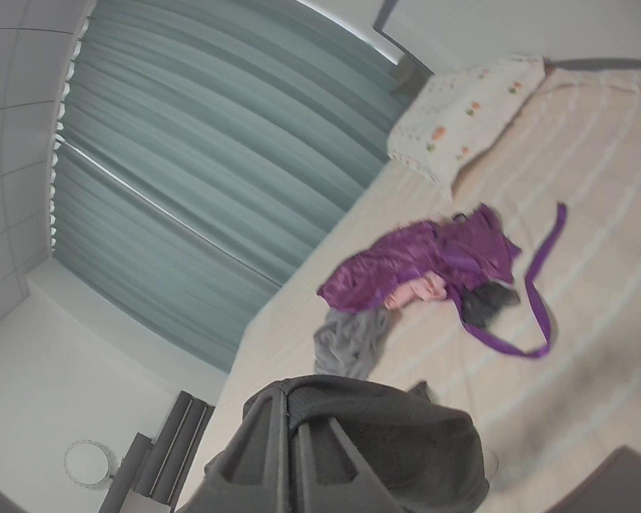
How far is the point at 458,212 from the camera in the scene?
0.513 meters

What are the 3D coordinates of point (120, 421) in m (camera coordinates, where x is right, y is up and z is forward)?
(-2.075, -1.780, 1.690)

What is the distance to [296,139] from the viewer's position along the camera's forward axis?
1404 mm

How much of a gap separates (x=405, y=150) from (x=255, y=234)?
120.1cm

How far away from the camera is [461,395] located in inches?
11.07

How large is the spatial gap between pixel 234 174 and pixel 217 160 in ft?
0.484

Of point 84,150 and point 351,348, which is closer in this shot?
point 351,348

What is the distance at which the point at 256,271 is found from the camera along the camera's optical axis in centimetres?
187.3

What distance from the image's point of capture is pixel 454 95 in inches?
23.74

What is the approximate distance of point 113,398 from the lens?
1780mm

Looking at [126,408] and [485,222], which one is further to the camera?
[126,408]

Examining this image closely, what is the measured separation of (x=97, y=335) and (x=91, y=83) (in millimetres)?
2500

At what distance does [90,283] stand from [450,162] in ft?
11.341

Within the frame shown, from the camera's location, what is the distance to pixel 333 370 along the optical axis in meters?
0.452

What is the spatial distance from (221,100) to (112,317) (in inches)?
102.96

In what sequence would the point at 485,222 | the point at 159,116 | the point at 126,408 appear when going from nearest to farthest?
the point at 485,222, the point at 159,116, the point at 126,408

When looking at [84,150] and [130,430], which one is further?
[130,430]

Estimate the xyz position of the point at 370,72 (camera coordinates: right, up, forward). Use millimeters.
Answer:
(324, 1061, 1214)

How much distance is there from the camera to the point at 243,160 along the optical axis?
146.3 centimetres

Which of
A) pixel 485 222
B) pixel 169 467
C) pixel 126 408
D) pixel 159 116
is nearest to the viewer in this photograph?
pixel 485 222

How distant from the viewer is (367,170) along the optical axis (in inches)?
58.47

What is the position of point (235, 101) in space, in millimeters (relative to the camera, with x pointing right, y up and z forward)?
(-493, 966, 1283)

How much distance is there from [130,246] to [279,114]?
1744 millimetres
